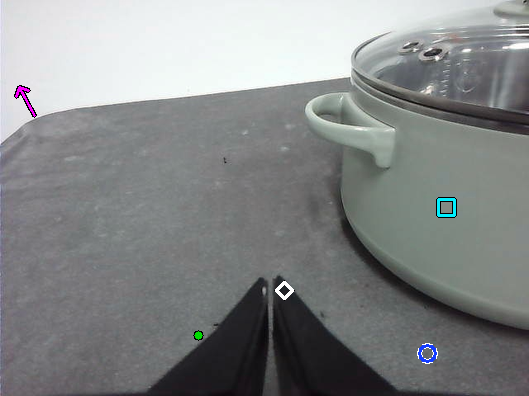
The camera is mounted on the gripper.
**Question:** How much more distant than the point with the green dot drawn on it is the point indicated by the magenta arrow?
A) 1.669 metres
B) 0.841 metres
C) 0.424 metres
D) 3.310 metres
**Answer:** C

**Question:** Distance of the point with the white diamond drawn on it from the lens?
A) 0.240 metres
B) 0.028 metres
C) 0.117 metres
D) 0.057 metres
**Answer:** C

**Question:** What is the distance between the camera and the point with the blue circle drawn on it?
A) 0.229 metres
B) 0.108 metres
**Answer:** A

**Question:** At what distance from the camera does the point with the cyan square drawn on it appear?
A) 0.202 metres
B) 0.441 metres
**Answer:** A

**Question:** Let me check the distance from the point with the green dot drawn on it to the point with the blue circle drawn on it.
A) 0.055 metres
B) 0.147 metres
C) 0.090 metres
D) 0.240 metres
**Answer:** B

